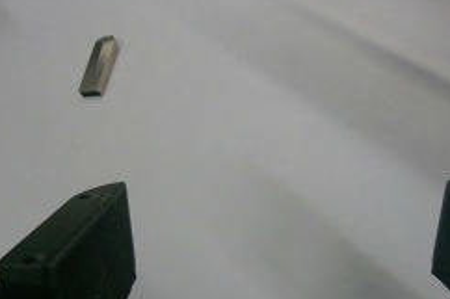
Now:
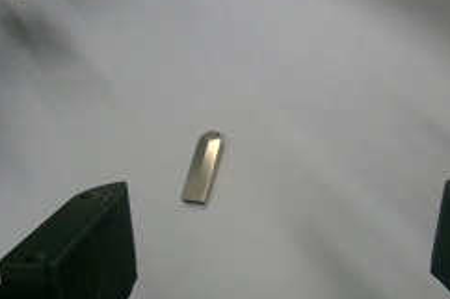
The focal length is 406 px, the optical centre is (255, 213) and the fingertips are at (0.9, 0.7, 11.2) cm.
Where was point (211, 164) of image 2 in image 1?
[106, 62]
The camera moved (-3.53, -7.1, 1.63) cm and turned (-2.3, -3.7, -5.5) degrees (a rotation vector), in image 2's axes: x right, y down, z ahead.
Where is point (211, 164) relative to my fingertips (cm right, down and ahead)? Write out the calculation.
Match in image 1: (106, 62)
Lens distortion: small
Corrected for the turn = (106, 62) rotated by (2.3, 3.7, 5.5) degrees = (149, 34)
Disparity in y = 34 - 164 = -130 px
Pixels from centre = 34 - 213 = -179 px
Depth = (focal length * move down - pixels from centre * move ahead) / disparity = (406 * (-7.1) - (-179) * 1.63) / (-130) = (-2882.6 - (-291.77)) / (-130) = -2590.83 / (-130) = 19.9 cm
Right of the camera = (x - centre x) * depth / focal length = (211 - 255) * 19.9 / 406 = -2.2 cm
Down from the camera = (y - centre y) * depth / focal length = (164 - 213) * 19.9 / 406 = -2.4 cm
From the fingertips = (right, down, depth) - fingertips = (-2.2, -2.4, 19.9) - (0.9, 0.7, 11.2) = (-3.1, -3.1, 8.7) cm
Would closing now pinch that exact spot? no
